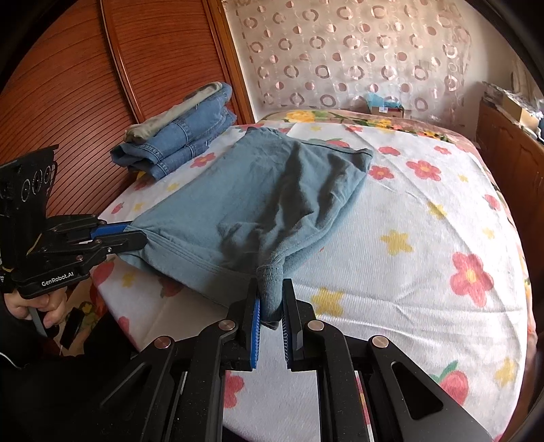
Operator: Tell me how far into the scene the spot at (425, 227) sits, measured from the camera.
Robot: 178 mm.
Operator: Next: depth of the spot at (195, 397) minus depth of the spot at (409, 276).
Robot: -106 mm.
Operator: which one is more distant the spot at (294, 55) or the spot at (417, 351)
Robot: The spot at (294, 55).
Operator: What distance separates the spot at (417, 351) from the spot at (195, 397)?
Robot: 146 mm.
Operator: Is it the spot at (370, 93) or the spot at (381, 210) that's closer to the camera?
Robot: The spot at (381, 210).
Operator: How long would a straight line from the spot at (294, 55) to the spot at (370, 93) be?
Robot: 796 mm.
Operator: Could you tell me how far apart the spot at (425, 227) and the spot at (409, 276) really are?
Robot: 65 mm.
